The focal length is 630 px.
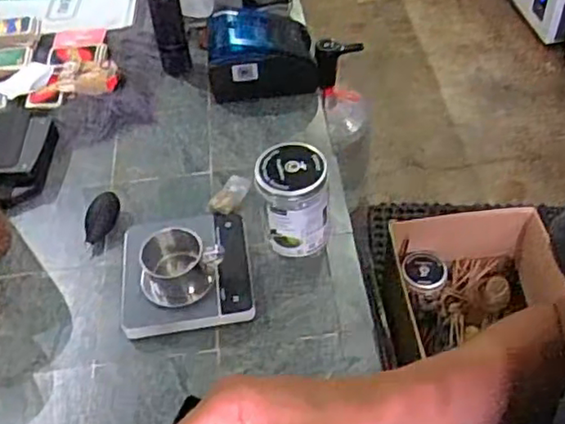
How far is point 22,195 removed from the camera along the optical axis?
3.101 feet

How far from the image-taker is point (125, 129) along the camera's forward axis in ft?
3.366

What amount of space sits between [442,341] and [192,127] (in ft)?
2.254

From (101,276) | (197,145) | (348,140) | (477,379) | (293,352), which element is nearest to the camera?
(477,379)

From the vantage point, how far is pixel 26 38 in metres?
1.143

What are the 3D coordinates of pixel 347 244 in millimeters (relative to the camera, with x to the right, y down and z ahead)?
(89, 45, 858)

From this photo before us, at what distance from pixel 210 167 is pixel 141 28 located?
38.6 cm

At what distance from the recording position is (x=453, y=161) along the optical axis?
2.415 meters

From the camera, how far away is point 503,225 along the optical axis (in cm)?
128.7

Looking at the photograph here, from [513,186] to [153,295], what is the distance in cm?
184.8

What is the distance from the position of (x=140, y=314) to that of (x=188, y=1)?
70.5 cm

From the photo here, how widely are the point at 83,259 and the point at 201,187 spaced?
196 mm

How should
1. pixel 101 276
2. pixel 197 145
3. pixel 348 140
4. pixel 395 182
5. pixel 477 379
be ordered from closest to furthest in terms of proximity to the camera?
pixel 477 379
pixel 101 276
pixel 197 145
pixel 348 140
pixel 395 182

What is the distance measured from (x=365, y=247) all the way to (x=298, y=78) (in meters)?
1.034

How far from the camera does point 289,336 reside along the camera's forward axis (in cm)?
77.2

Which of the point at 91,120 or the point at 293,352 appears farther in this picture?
the point at 91,120

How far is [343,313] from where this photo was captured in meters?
0.790

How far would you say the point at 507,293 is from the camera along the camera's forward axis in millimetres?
1387

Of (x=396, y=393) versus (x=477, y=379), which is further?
(x=477, y=379)

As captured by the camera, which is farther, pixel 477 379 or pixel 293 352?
pixel 293 352

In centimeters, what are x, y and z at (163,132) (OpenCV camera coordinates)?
(-19.4, -12.9, 102.5)

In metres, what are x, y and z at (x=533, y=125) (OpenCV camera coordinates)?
(1.022, -0.353, 2.538)

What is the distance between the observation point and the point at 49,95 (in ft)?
3.448
